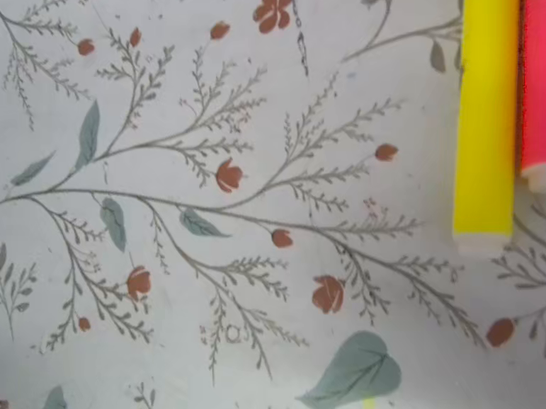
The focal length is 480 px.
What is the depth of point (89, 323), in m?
0.192
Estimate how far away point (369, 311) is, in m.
0.150
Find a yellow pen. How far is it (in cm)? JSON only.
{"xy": [487, 168], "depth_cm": 13.0}
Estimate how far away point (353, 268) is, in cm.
15.4
